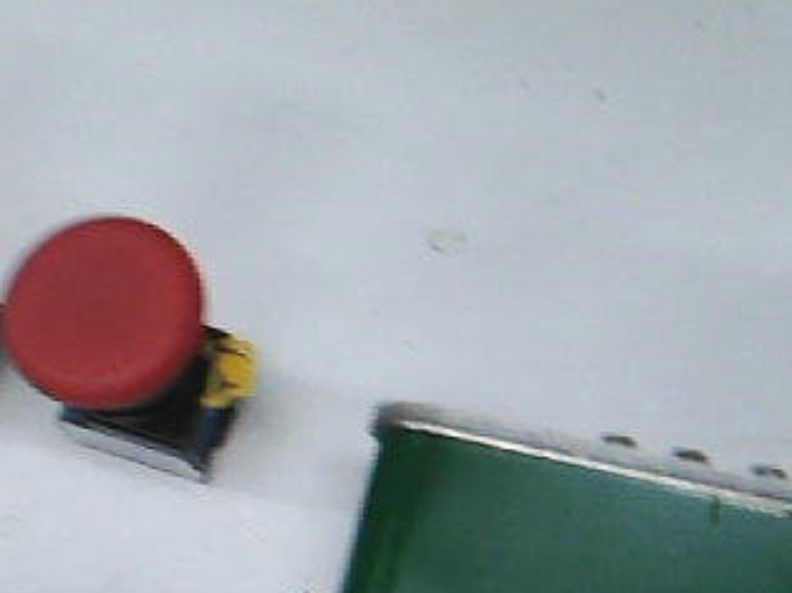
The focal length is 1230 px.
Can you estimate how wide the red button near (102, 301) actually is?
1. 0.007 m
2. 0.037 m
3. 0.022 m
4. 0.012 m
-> 2. 0.037 m
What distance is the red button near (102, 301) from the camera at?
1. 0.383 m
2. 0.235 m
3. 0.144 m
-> 2. 0.235 m
